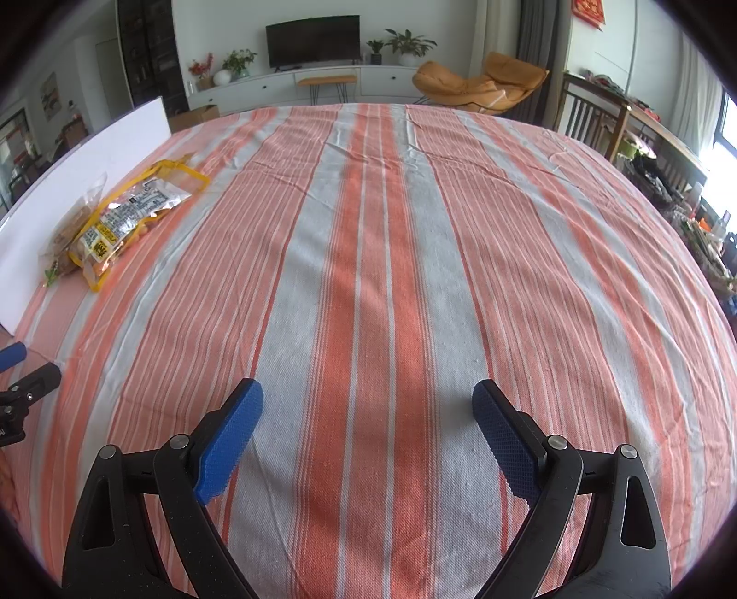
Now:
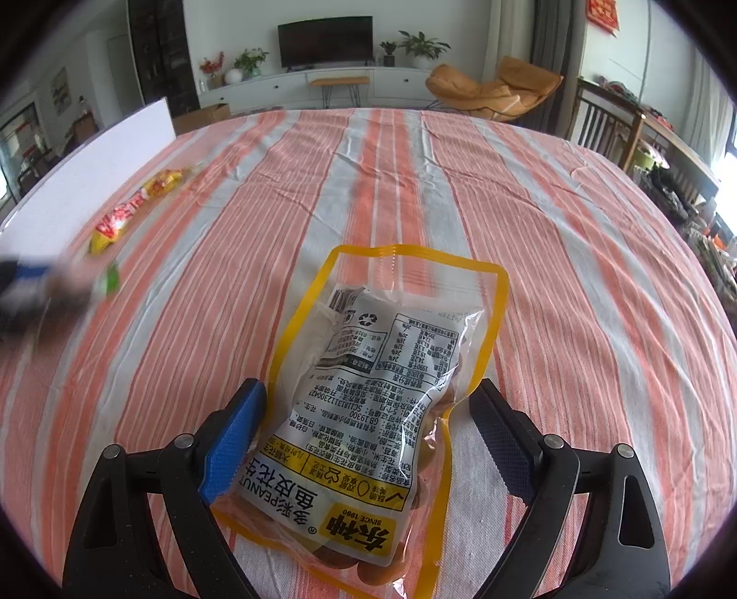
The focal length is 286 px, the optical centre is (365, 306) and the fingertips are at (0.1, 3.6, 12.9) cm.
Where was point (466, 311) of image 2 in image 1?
[446, 266]
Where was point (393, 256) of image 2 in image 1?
[380, 224]
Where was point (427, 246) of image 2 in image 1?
[410, 216]
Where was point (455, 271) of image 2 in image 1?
[435, 235]
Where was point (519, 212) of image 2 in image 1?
[496, 188]
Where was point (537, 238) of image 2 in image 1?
[512, 209]
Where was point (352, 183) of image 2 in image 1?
[342, 167]
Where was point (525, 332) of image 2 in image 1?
[501, 284]
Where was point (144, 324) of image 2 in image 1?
[151, 292]
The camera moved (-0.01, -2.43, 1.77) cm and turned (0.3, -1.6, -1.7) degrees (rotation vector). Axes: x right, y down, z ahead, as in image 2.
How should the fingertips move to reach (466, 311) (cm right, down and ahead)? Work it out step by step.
Same point in image 1: (446, 266)
Lens distortion: small
Corrected for the turn = (446, 266) rotated by (-0.3, 1.6, 1.7) degrees = (456, 270)
Shift in y = 270 - 311 = -41 px
Pixels from centre = 270 - 306 = -36 px
Depth = (focal length * move down - pixels from centre * move ahead) / shift = (286 * (-2.43) - (-36) * 1.77) / (-41) = (-694.98 - (-63.72)) / (-41) = -631.26 / (-41) = 15.4 cm
Right of the camera: about 5.7 cm
Down from the camera: about 0.3 cm
Offset = (right, down, depth) - fingertips = (5.7, 0.3, 15.4) - (0.1, 3.6, 12.9) = (5.6, -3.3, 2.5) cm
Between the fingers? no
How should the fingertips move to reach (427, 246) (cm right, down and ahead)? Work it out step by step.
Same point in image 1: (410, 216)
Lens distortion: too large to triangulate
Depth: about 17.8 cm
Right of the camera: about 4.0 cm
Down from the camera: about -3.8 cm
Offset = (right, down, depth) - fingertips = (4.0, -3.8, 17.8) - (0.1, 3.6, 12.9) = (3.9, -7.4, 4.9) cm
Between the fingers? no
